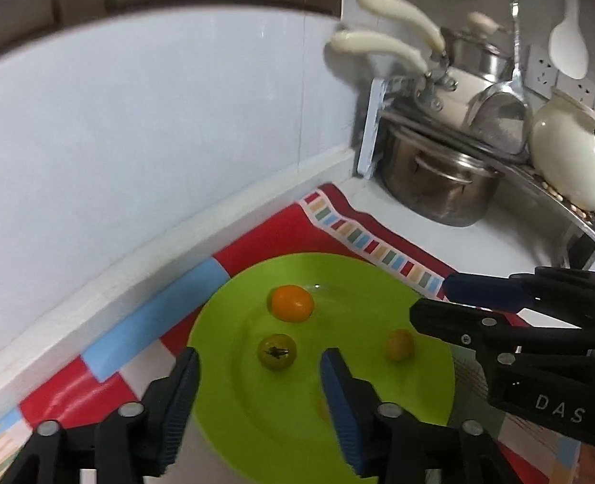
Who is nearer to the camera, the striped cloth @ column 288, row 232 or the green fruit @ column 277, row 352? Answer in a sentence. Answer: Measured from the camera, the closer of the striped cloth @ column 288, row 232 and the green fruit @ column 277, row 352 is the green fruit.
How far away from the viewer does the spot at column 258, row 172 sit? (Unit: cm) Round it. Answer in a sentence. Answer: The distance from the camera to the spot at column 258, row 172 is 31 cm.
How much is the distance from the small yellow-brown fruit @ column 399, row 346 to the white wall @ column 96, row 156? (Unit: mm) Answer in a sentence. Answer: The segment joining the small yellow-brown fruit @ column 399, row 346 and the white wall @ column 96, row 156 has a length of 267 mm.
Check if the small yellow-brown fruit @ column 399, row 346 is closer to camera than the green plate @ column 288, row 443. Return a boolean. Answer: False
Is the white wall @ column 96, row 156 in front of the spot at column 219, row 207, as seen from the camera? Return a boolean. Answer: True
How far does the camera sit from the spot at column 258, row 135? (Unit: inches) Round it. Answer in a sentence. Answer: In camera coordinates, the spot at column 258, row 135 has a depth of 11 in.
